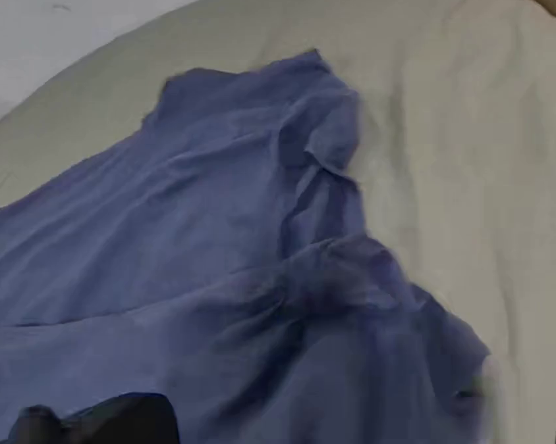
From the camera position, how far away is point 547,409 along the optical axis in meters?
0.121

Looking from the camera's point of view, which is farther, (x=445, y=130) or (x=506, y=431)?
(x=445, y=130)

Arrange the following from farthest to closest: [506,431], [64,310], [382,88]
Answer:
[382,88]
[64,310]
[506,431]

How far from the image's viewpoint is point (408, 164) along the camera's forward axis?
0.782ft

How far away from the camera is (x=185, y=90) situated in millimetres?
358

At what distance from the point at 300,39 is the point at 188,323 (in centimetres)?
35.4

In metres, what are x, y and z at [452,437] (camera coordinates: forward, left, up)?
(0.130, -0.070, -0.094)

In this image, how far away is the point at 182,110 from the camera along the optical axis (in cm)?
35.1

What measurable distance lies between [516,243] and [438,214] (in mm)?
50

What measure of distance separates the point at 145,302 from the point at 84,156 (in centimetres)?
29.2

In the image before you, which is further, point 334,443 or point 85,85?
point 85,85

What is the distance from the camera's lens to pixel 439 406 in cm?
14.1

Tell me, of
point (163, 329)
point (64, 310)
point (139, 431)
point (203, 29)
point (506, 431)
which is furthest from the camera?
point (203, 29)

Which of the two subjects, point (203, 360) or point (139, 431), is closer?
point (139, 431)

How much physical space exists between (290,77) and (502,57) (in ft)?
0.650

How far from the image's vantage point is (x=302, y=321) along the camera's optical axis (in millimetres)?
194

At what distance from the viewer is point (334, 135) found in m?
0.249

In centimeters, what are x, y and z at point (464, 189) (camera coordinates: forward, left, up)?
(20.9, -11.4, 2.1)

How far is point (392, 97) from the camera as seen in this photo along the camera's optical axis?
11.41 inches

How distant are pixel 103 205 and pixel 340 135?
0.222m

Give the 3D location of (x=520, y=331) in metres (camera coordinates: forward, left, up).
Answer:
(0.148, -0.114, -0.054)

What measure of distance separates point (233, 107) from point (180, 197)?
3.87 inches

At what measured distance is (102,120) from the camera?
0.498m
